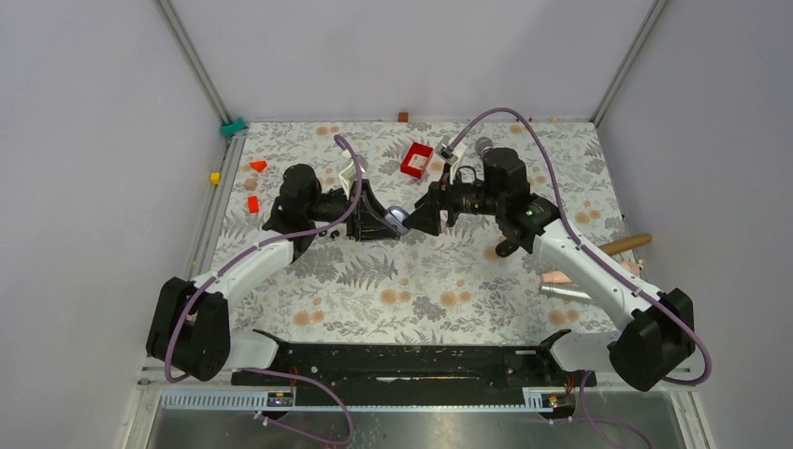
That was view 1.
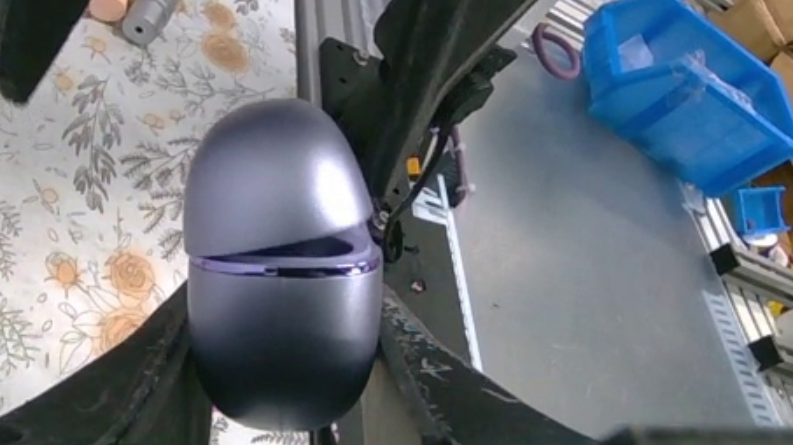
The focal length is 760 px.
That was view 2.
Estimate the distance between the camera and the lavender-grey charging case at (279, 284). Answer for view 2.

approx. 9.5 centimetres

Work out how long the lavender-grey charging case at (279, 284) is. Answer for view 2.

approx. 4.7 centimetres

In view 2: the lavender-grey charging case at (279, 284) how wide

approx. 2.6 centimetres

